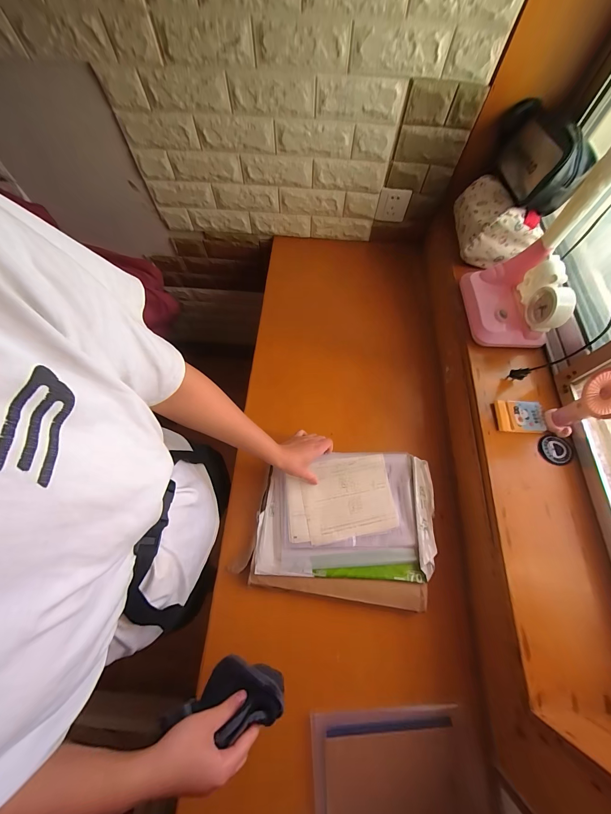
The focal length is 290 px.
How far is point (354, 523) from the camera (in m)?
0.57
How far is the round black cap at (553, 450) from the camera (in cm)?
55.5
